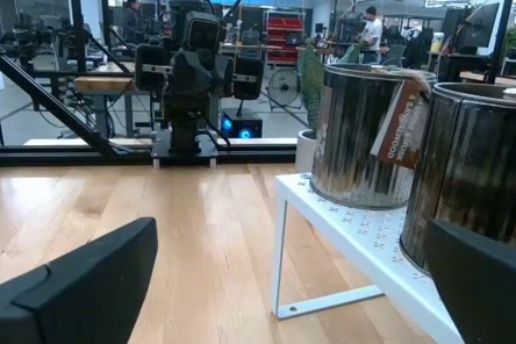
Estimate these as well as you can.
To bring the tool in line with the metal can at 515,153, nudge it right.
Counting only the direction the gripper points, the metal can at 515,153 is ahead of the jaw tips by 5.0cm.
